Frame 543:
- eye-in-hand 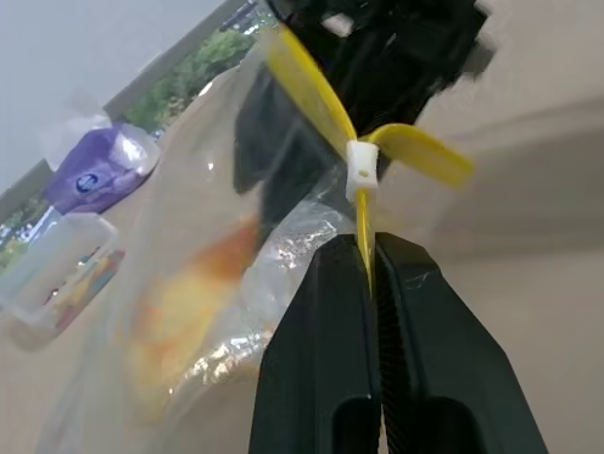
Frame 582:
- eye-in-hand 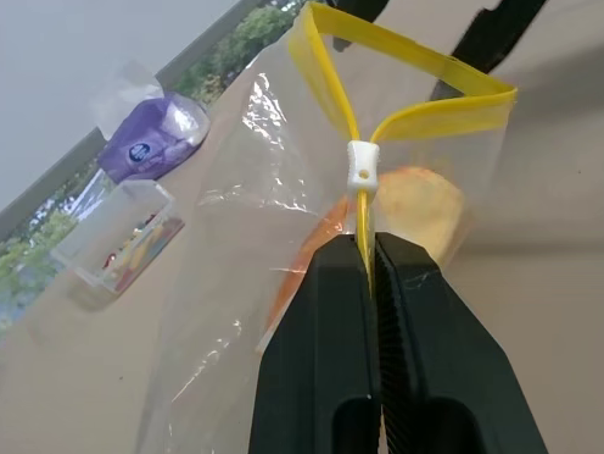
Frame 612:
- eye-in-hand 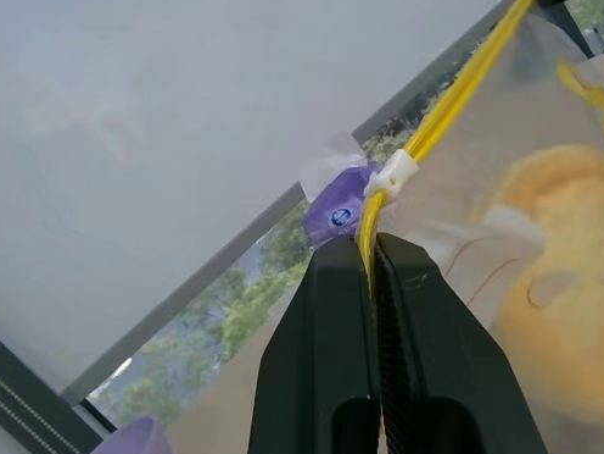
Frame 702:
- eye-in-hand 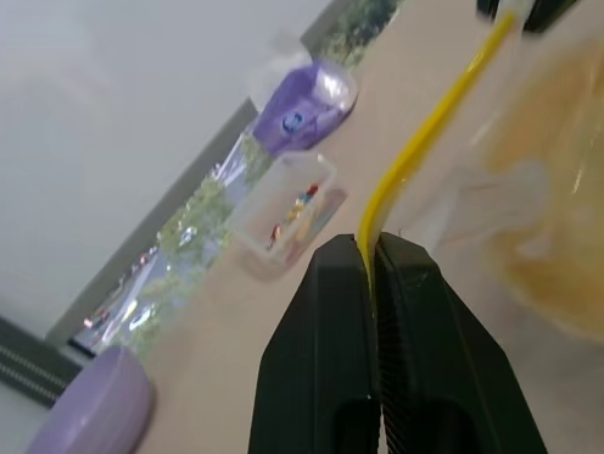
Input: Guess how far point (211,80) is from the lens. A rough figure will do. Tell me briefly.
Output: Roughly 0.67 m.
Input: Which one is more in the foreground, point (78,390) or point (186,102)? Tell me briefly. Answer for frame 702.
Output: Looks like point (78,390).
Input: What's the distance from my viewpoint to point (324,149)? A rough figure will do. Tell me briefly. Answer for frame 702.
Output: Roughly 0.50 m from the viewpoint.
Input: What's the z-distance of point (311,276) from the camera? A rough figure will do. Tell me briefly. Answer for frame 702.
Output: The camera is 0.08 m from point (311,276).
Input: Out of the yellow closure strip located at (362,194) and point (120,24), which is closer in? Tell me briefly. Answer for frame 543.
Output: Looks like the yellow closure strip located at (362,194).
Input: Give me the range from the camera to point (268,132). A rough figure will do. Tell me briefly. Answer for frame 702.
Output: Somewhere near 0.52 m.
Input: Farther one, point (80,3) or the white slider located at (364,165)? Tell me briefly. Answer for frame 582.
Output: Looks like point (80,3).
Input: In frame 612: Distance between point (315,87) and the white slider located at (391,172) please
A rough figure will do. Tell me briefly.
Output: 0.66 m or so.
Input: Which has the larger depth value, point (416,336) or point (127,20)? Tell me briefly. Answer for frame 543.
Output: Point (127,20) is farther.
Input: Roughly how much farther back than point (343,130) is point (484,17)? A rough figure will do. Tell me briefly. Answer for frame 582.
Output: Looks like 0.05 m.
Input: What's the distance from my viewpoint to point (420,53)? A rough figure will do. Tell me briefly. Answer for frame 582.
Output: Roughly 0.16 m from the viewpoint.
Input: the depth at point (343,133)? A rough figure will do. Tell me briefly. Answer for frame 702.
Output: Estimated at 0.49 m.
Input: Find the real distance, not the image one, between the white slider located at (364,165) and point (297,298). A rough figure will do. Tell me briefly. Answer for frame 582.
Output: About 0.04 m apart.
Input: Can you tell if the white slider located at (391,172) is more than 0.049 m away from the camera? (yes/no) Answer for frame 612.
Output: yes
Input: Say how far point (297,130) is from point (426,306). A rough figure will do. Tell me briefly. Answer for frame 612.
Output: roughly 0.67 m
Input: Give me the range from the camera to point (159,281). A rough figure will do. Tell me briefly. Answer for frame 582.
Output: That's 0.35 m.
